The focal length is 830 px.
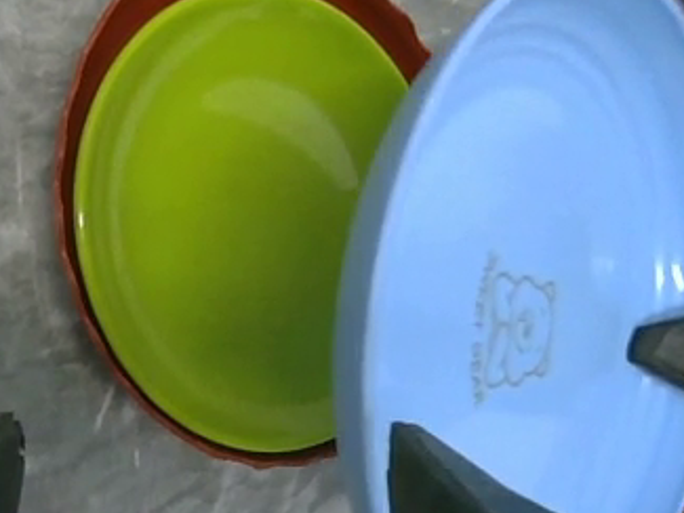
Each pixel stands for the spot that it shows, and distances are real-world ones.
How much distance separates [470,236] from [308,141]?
0.283 feet

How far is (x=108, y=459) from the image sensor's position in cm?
24.5

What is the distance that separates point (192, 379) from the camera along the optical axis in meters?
0.25

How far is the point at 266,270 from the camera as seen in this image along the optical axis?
0.28 metres

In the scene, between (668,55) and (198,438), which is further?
(668,55)

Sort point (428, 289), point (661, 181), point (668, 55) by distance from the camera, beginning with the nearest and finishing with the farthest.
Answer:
point (428, 289), point (668, 55), point (661, 181)

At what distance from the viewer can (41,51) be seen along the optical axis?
0.24 metres

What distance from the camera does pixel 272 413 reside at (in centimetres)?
27.2

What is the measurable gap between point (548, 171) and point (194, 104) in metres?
0.11

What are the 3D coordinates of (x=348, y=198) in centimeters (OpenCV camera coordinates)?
(0.1, -2.0, 30.4)

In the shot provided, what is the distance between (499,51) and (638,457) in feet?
0.52

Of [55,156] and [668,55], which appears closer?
[55,156]

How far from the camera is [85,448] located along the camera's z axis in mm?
240

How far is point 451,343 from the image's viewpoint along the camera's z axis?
225 millimetres

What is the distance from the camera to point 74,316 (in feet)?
0.79

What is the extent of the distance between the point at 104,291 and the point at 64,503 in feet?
0.22

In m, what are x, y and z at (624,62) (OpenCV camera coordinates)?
(0.084, -0.058, 0.267)

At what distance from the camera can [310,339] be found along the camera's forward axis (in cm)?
29.1

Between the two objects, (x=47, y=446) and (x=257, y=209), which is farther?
(x=257, y=209)

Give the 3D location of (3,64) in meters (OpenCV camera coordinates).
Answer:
(-0.096, -0.055, 0.230)

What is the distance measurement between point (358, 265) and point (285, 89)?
0.424 ft

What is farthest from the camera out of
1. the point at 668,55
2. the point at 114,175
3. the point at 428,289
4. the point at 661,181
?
the point at 661,181

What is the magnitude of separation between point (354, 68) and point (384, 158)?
12.8cm
